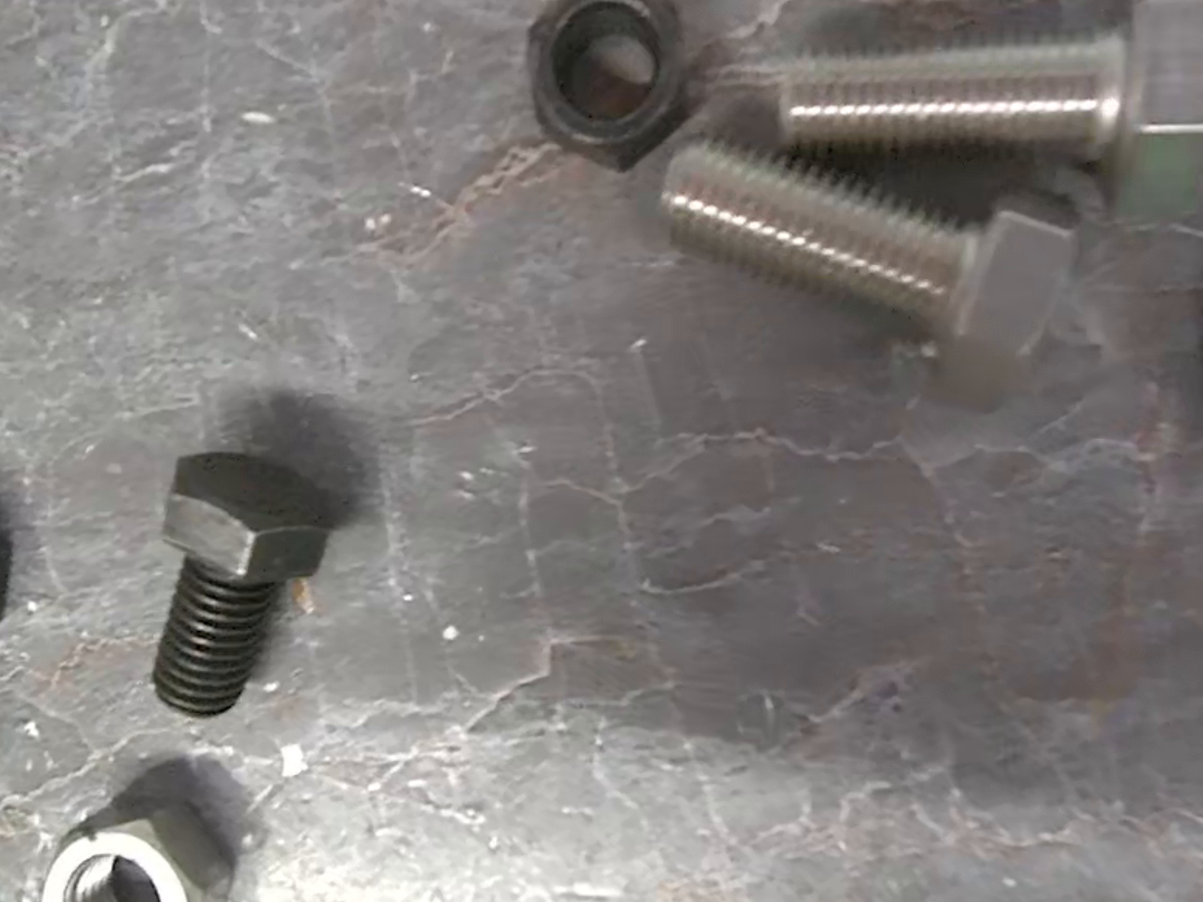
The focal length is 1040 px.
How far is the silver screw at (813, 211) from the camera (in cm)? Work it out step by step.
Actual span ≈ 4.9 cm
Edge pixels: (685, 147), (1045, 327)
Span in pixels = √((1045 - 685)² + (327 - 147)²) = 402 px
Depth = focal length × actual span / span in pixels = 1040 × 4.9 / 402 = 12.7 cm
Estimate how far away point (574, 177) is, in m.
0.15
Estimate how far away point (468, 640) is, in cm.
15.7
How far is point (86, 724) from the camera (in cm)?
16.8
